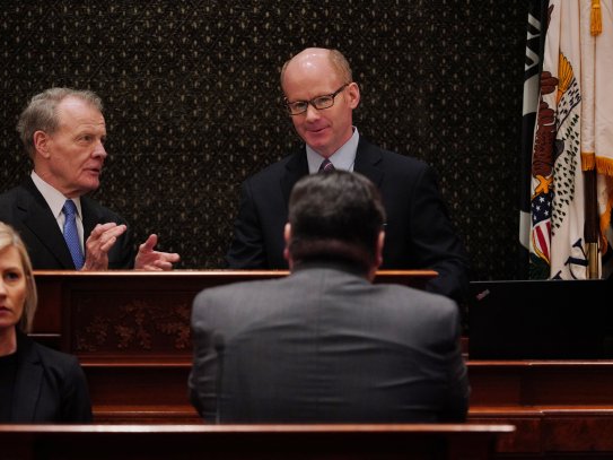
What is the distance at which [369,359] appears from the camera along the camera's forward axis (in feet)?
14.4

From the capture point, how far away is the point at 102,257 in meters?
7.46

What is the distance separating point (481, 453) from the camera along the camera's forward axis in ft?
14.0

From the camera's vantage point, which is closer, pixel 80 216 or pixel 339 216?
pixel 339 216

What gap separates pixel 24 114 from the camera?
29.7ft

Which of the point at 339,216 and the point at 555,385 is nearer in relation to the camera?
the point at 339,216

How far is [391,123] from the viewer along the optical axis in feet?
38.4

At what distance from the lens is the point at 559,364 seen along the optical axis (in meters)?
7.72

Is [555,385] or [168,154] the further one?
[168,154]

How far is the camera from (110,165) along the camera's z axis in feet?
38.8

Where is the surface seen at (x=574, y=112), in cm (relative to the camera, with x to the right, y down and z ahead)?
(131, -57, 1044)

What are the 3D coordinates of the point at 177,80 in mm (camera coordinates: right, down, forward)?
(-715, -828, 11884)

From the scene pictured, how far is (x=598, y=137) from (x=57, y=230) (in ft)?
10.6

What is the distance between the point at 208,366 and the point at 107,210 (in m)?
4.53

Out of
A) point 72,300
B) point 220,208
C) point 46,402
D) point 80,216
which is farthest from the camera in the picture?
point 220,208

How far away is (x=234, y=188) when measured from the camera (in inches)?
466

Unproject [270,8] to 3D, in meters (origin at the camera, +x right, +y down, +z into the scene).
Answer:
(-0.20, -1.23, 11.88)

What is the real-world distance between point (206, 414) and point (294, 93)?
3.55 metres

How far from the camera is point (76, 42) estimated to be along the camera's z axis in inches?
470

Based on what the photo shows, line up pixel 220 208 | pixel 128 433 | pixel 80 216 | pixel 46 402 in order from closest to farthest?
1. pixel 128 433
2. pixel 46 402
3. pixel 80 216
4. pixel 220 208

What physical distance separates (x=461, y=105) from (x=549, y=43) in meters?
1.23

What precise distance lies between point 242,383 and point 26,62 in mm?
7720

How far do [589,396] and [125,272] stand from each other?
2024 millimetres
